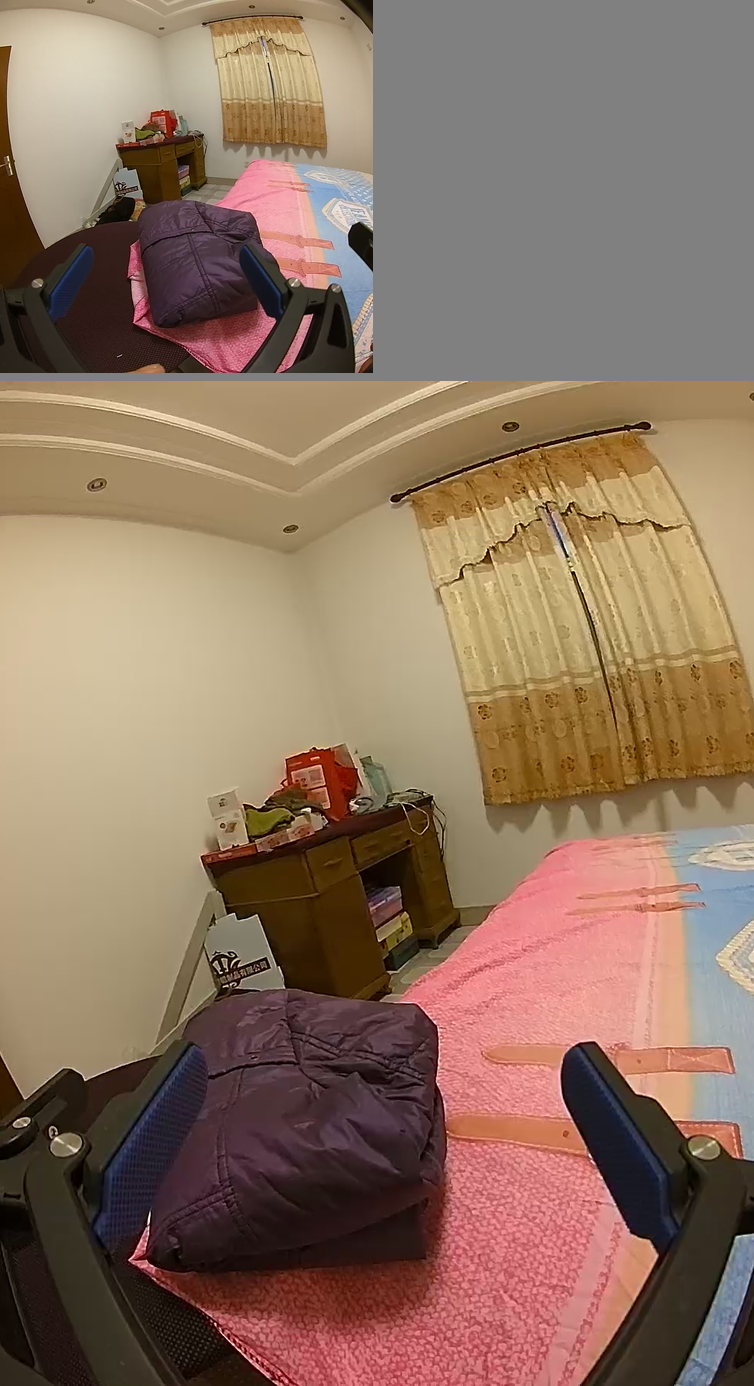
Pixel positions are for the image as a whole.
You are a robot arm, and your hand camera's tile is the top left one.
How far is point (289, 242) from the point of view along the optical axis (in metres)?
0.441

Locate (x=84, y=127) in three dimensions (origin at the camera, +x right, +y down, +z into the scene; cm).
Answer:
(-90.4, -54.8, 133.0)

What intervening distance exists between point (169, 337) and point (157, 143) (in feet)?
4.872

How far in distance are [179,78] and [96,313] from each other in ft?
8.555

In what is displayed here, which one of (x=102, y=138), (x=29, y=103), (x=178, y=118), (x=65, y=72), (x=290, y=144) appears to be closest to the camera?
(x=29, y=103)

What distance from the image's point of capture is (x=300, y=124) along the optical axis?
1.711m

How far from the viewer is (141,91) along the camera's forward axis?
6.341 ft

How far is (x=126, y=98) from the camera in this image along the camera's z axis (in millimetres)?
1737

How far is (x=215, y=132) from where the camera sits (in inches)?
89.37

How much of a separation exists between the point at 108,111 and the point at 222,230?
5.585 ft

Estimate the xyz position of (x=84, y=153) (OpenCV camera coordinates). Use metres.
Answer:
(-0.904, -0.314, 1.378)

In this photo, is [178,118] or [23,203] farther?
[178,118]

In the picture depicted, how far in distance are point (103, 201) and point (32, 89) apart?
1262 mm

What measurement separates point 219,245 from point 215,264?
50 mm

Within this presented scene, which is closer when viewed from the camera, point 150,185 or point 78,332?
point 78,332

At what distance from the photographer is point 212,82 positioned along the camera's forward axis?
202.1 cm

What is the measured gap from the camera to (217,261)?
0.817 feet

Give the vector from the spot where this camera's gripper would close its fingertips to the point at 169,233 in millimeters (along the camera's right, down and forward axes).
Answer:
(-16, 51, 206)

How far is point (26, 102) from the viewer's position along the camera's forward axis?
78.7 cm

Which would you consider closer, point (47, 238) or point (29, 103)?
point (29, 103)

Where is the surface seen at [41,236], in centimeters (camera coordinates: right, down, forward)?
(-115.9, 39.9, 102.2)

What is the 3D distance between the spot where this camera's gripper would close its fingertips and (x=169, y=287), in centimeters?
14.7

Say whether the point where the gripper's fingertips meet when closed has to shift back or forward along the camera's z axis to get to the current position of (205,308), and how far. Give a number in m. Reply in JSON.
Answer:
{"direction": "forward", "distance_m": 0.071}

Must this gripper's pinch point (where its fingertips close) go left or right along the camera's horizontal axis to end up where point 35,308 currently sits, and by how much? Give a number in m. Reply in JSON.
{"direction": "left", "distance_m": 0.042}

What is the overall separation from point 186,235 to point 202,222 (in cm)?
5.7

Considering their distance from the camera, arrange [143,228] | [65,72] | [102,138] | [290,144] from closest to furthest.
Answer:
[143,228] → [65,72] → [102,138] → [290,144]

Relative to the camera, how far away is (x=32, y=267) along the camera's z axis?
0.338m
